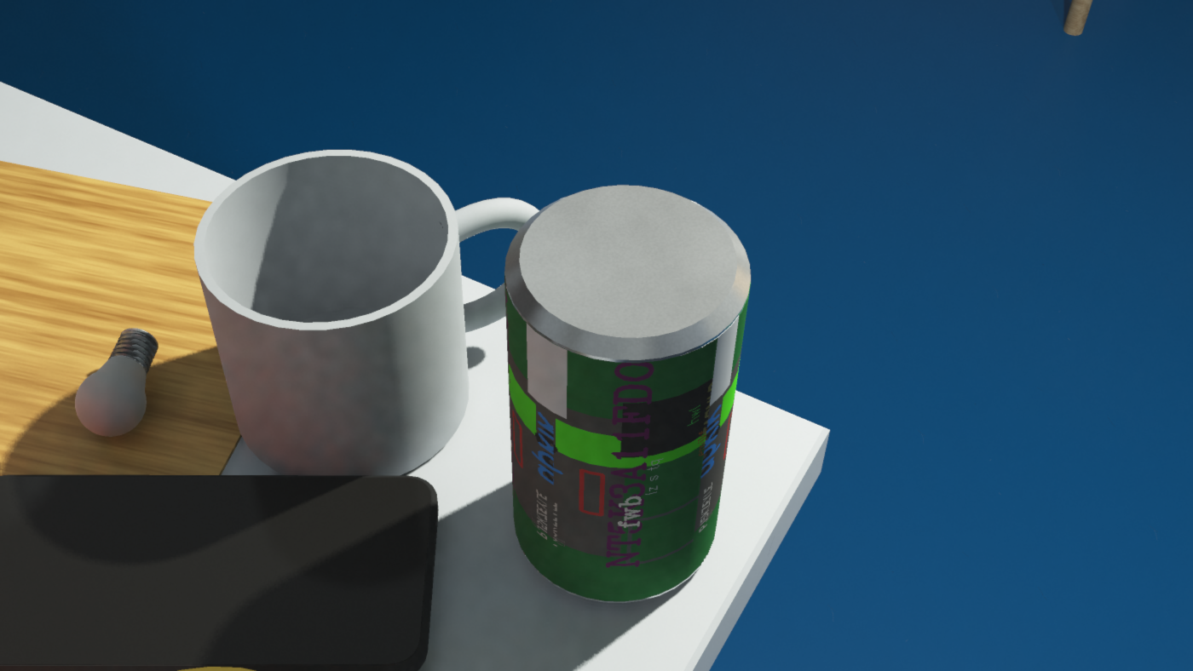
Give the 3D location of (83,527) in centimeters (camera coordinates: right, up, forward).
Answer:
(-16.3, -6.1, 45.7)

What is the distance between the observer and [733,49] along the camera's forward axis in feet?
6.843

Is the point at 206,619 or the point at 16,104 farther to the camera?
the point at 16,104

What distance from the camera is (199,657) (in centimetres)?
42.6

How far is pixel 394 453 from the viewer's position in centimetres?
47.4

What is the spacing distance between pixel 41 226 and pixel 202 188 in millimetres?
63

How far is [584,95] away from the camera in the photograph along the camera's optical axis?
2007mm

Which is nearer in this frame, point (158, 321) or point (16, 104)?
point (158, 321)

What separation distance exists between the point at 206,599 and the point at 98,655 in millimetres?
34

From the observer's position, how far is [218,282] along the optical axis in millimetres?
466

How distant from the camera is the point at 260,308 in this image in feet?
1.652

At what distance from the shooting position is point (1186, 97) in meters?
2.032

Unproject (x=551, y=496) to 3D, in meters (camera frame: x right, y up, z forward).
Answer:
(-0.013, -0.047, 0.419)

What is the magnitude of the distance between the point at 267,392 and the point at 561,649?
0.121 metres

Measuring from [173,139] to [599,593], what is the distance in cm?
162.2

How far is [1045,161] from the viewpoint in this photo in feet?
6.338
